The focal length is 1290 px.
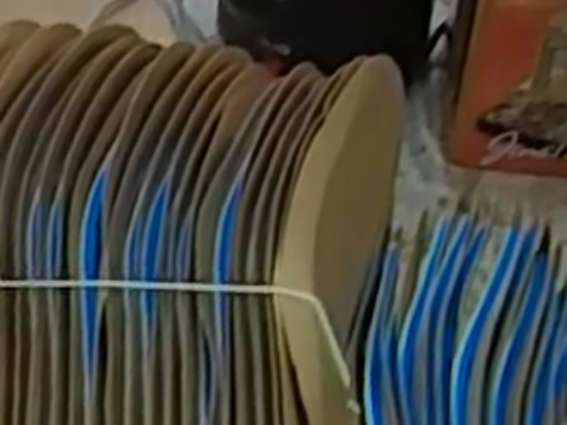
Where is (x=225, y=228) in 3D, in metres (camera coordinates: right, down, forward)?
(-0.024, 0.007, 0.538)

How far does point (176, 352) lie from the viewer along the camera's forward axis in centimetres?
51.0

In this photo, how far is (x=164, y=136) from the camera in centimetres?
57.1

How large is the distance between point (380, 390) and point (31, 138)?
200 millimetres

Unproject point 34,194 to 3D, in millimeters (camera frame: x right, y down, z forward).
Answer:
(-107, -8, 551)

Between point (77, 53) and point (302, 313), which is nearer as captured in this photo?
point (302, 313)

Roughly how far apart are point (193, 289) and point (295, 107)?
0.108 m

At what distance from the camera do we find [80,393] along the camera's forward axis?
51.1cm

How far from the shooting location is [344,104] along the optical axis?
562 mm

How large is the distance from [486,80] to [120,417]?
0.412 meters

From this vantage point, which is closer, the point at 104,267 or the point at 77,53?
the point at 104,267

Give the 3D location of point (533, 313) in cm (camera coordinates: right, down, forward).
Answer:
(11.8, 4.8, 62.3)

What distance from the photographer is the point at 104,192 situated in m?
0.550

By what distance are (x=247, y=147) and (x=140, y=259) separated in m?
0.072

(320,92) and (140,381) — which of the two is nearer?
(140,381)

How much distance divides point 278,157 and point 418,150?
0.342 meters

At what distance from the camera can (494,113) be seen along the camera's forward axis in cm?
84.8

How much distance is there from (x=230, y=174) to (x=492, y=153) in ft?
1.166

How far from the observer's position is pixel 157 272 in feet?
1.736

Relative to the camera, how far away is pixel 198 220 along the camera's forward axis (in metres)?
0.546

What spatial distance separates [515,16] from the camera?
798 millimetres
